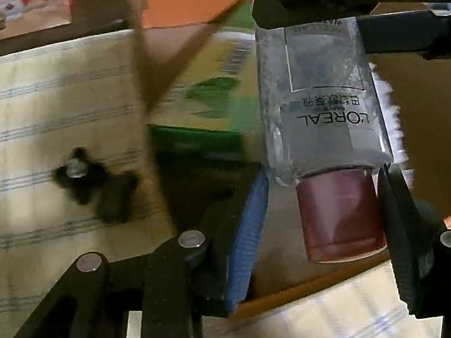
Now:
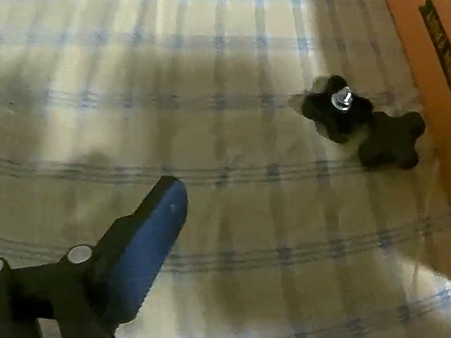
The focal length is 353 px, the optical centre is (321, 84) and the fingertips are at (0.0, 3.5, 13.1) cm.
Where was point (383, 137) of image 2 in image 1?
[107, 196]
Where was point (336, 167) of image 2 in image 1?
[81, 226]
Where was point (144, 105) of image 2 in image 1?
out of view
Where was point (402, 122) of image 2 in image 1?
[119, 181]
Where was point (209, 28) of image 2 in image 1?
[0, 124]
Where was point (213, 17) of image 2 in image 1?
[3, 114]
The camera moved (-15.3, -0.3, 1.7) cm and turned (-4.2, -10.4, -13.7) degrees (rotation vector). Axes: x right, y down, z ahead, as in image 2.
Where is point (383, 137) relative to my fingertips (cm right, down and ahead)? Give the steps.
Same point in image 1: (107, 196)
Lens distortion: too large to triangulate
Depth ≈ 20.3 cm
Right of the camera = (x - centre x) * depth / focal length = (383 - 321) * 20.3 / 353 = 3.6 cm
Down from the camera = (y - centre y) * depth / focal length = (137 - 84) * 20.3 / 353 = 3.0 cm
Offset = (right, down, depth) - fingertips = (3.6, 3.0, 20.3) - (0.0, 3.5, 13.1) = (3.6, -0.5, 7.2) cm
Would the fingertips close on that exact spot? no
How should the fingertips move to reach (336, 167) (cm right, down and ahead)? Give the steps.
Same point in image 1: (81, 226)
Lens distortion: too large to triangulate
Depth ≈ 20.2 cm
Right of the camera ≈ 0.9 cm
Down from the camera ≈ 4.9 cm
Offset = (right, down, depth) - fingertips = (0.9, 4.9, 20.2) - (0.0, 3.5, 13.1) = (0.9, 1.4, 7.1) cm
Would the fingertips close on that exact spot? no
